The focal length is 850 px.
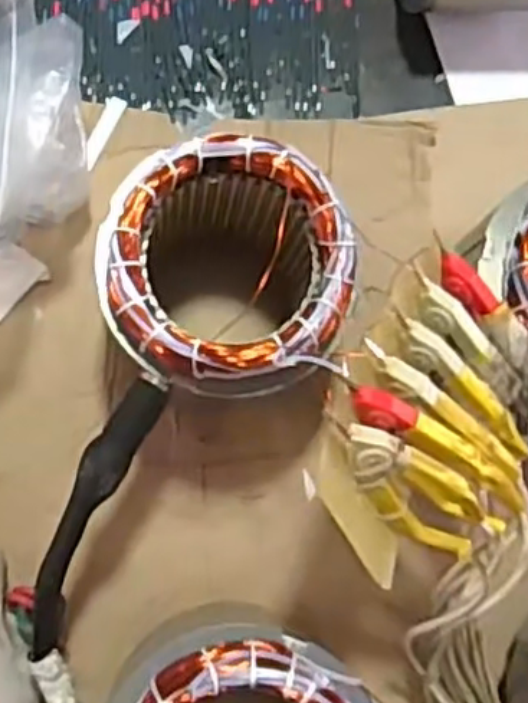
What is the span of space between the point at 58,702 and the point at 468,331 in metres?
0.316

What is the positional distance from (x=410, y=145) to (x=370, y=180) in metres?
0.047

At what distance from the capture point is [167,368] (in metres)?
0.499

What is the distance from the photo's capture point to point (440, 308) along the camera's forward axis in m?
0.461

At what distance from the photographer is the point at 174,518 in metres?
0.611

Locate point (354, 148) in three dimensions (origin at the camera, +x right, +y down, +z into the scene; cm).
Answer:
(7.0, -15.9, 65.8)

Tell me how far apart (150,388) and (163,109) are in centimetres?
26.8

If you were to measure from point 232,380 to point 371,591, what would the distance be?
0.214 metres

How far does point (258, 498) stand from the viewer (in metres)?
0.617

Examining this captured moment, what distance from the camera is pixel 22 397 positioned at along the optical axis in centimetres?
61.1

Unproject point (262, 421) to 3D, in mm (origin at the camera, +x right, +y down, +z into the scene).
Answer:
(-3, 46, 621)

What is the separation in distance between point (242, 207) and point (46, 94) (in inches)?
6.55

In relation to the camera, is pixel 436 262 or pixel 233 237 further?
pixel 233 237

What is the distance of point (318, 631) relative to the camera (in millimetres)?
624

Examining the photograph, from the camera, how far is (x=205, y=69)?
666 mm

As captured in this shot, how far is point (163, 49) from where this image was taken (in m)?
0.666

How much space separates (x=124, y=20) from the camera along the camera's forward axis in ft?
2.190

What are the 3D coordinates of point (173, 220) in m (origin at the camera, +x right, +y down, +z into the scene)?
(-0.066, -0.095, 0.610)

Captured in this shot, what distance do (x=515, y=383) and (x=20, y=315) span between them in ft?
1.135
